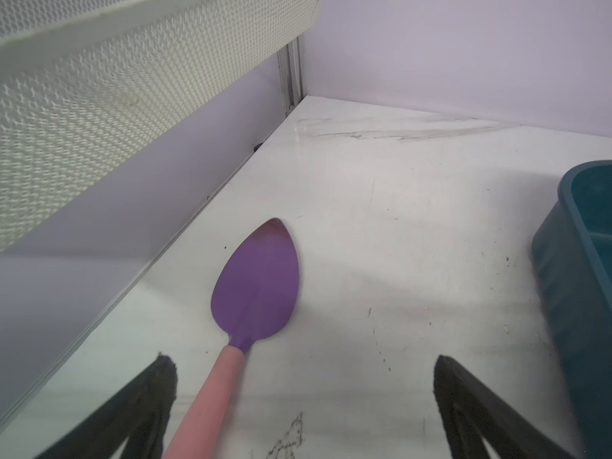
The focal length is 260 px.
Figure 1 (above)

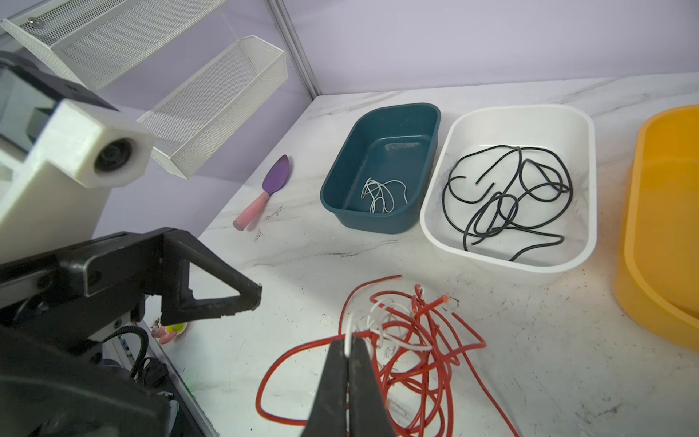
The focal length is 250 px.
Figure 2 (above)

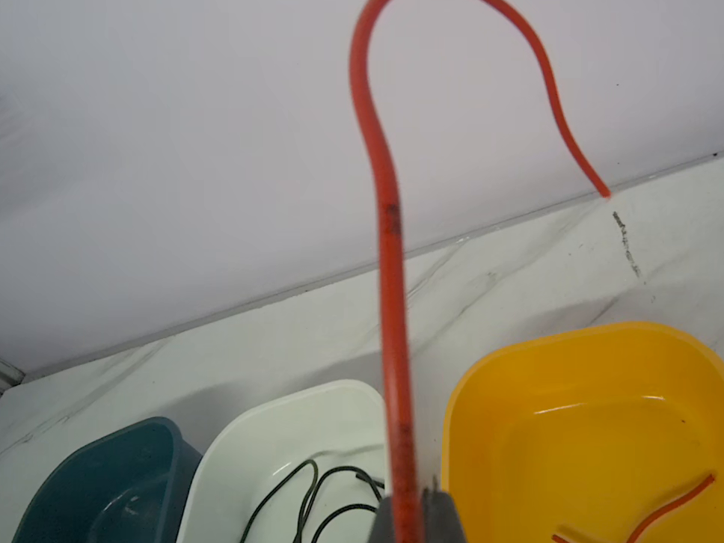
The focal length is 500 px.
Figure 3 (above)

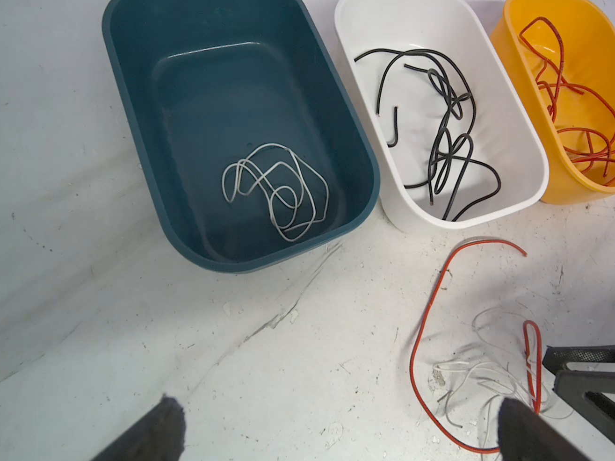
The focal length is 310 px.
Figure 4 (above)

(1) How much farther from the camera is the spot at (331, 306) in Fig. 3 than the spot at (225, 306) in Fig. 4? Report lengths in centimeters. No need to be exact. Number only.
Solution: 27
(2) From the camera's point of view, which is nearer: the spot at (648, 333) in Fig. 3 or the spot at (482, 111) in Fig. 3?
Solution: spot at (648, 333) in Fig. 3
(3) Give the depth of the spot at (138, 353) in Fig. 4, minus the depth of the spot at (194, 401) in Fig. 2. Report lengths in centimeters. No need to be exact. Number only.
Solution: -9
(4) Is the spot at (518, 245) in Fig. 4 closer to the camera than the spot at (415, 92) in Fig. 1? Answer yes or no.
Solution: yes
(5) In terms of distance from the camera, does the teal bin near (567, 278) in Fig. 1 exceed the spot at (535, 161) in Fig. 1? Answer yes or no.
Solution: no
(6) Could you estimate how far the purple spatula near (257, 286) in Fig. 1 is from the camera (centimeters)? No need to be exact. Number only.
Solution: 22
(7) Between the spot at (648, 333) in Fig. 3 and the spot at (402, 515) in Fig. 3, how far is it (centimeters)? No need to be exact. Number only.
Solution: 27
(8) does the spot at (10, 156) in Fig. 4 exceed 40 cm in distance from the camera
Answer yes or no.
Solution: no
